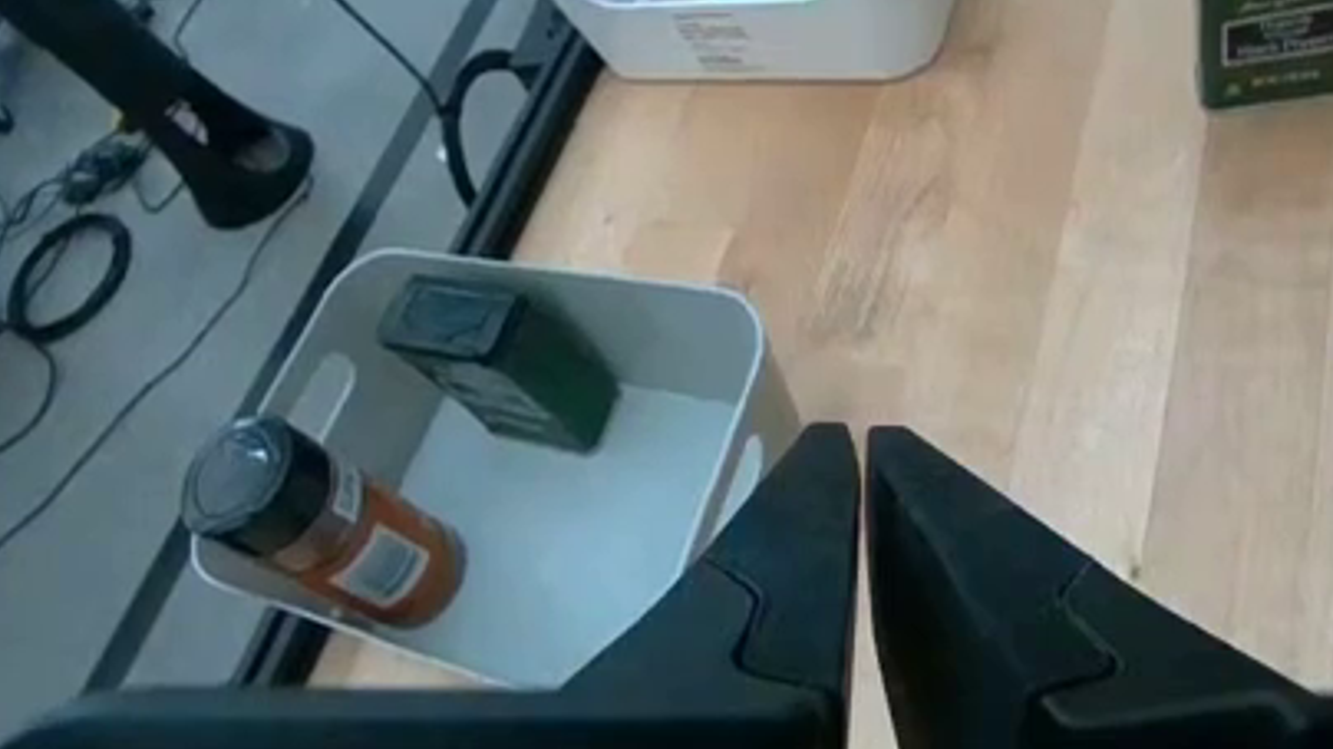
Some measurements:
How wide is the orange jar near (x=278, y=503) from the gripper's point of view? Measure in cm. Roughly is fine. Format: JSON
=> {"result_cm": 4}
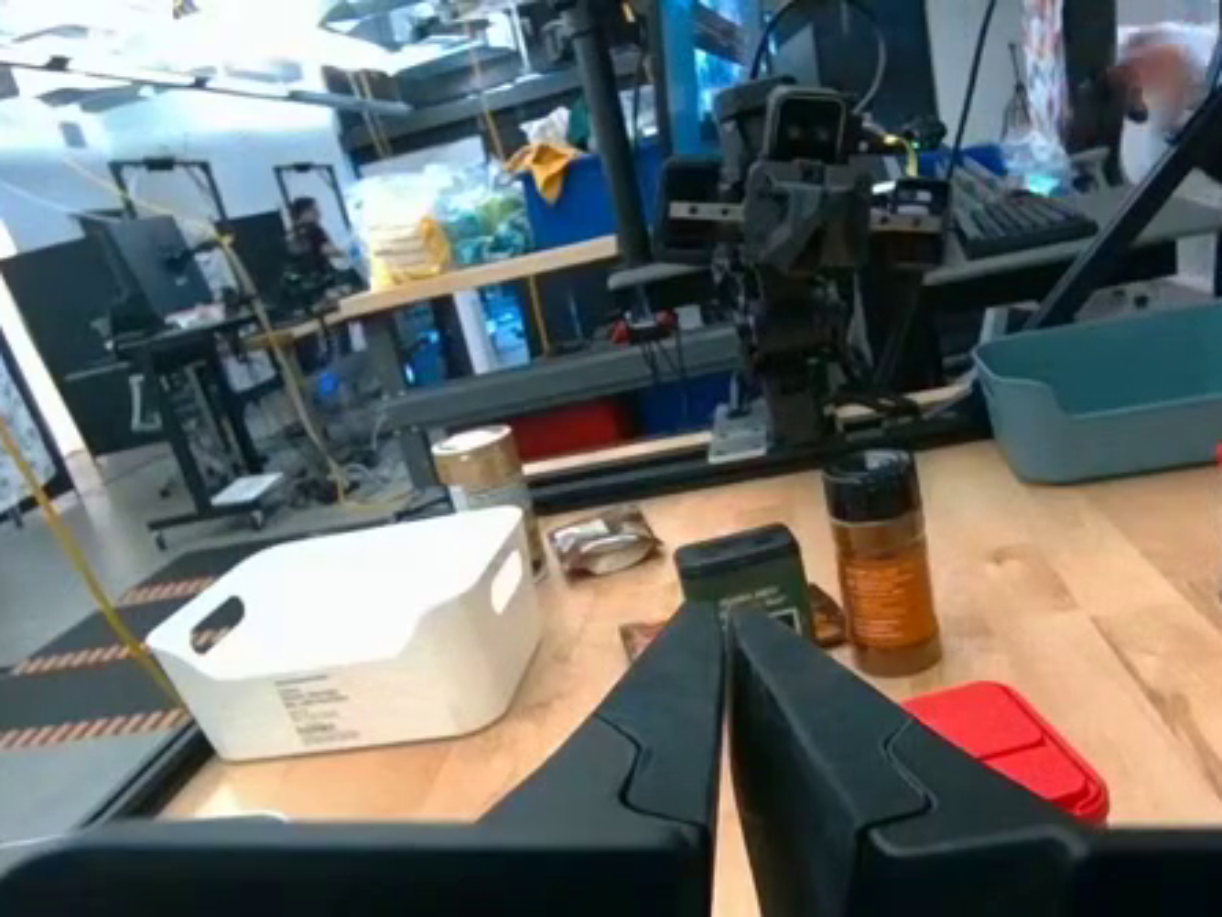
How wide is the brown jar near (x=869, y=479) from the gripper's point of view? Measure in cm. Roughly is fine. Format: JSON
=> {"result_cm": 4}
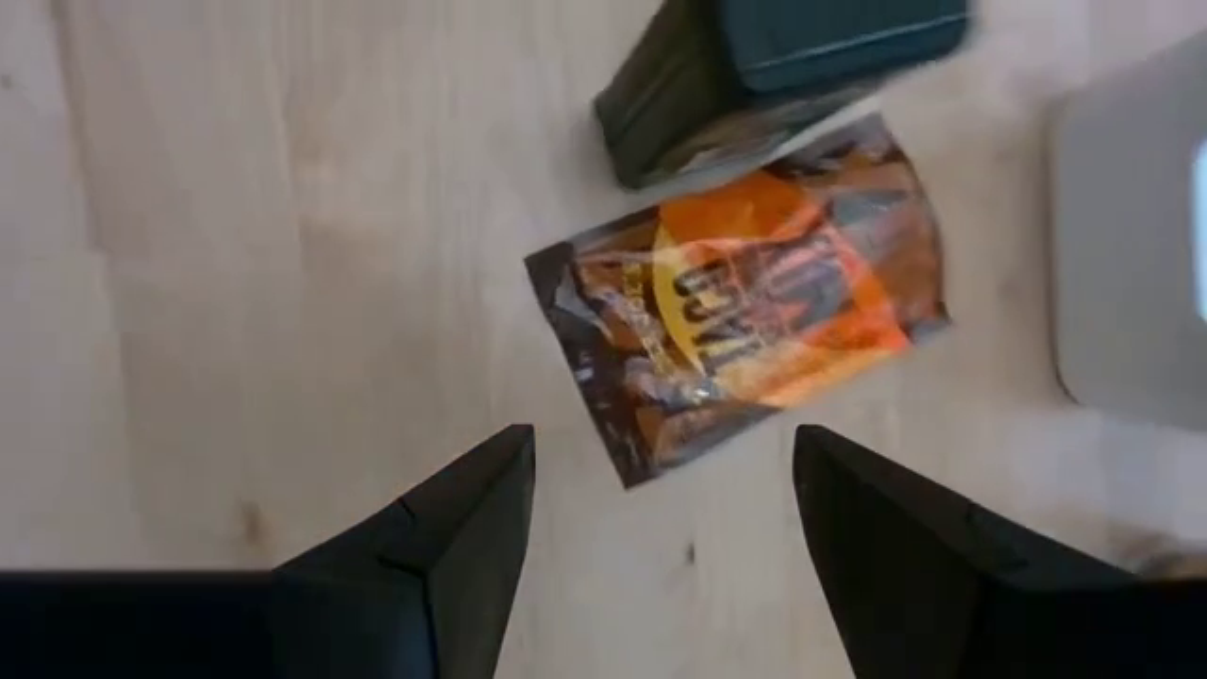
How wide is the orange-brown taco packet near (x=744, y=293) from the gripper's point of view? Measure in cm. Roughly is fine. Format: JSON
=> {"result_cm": 7}
